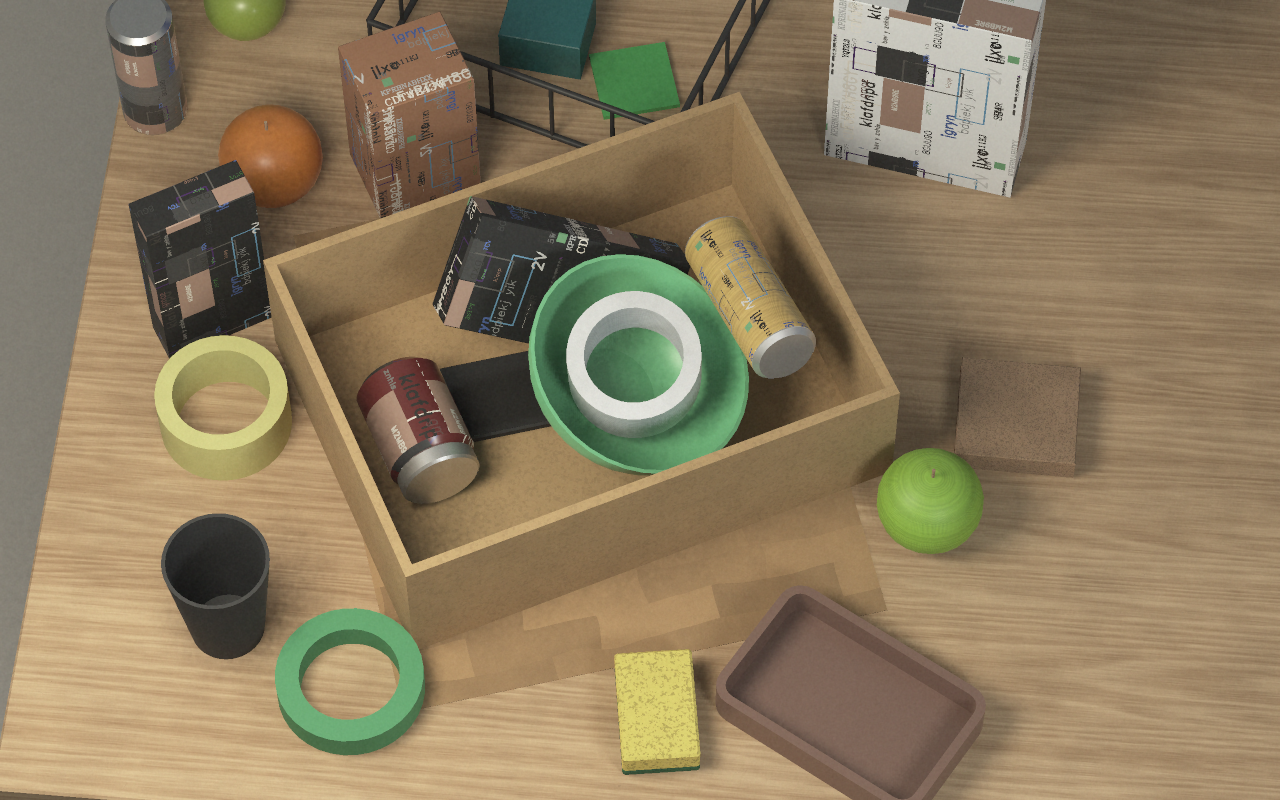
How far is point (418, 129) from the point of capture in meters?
3.251

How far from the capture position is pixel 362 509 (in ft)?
10.286

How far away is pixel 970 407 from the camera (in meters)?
3.223

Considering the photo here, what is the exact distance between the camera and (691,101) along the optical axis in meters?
3.307

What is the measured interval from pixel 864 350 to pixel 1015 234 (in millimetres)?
253

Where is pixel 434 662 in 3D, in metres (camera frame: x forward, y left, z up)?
(3.136, 0.156, -0.199)

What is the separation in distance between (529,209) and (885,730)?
19.16 inches

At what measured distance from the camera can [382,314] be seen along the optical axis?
3291 mm

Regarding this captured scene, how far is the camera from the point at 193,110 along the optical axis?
3395 mm

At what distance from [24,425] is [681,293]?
119.4 centimetres

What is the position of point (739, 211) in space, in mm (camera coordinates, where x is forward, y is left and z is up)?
(3339, -80, 152)

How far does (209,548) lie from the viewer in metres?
3.111

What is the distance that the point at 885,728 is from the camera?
3.104m

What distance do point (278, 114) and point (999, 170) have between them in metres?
0.579

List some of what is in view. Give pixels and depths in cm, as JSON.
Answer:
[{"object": "box", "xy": [201, 257], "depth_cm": 317.5}, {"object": "bowl", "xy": [637, 366], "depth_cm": 321.2}]
